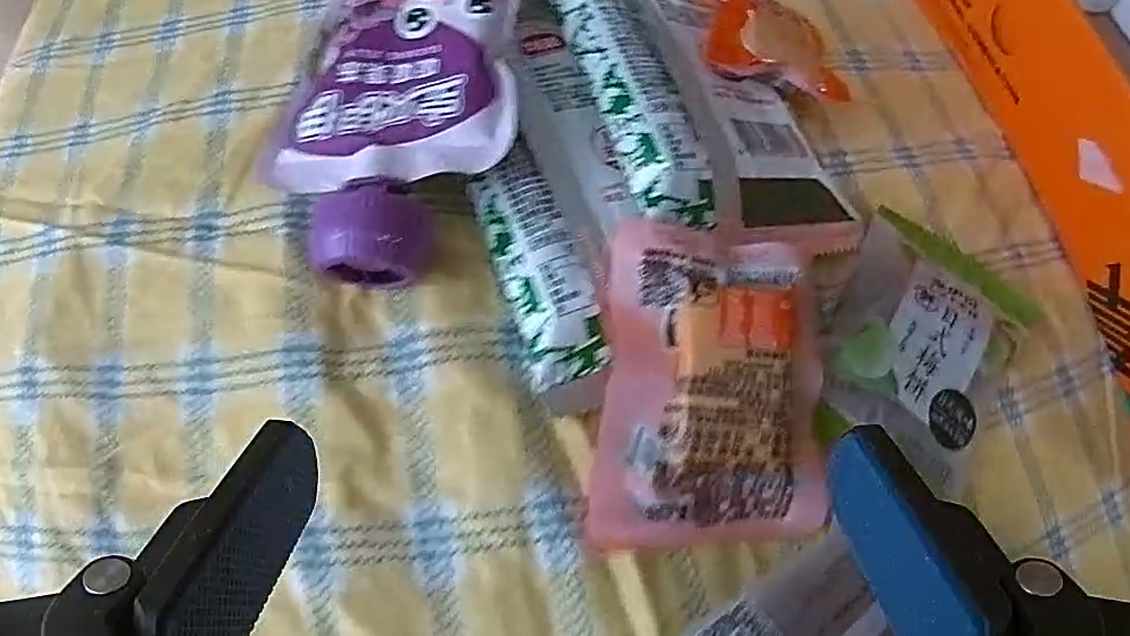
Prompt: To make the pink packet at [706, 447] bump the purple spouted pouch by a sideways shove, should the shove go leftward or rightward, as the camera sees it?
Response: Leftward

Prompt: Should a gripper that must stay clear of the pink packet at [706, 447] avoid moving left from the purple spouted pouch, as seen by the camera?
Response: No

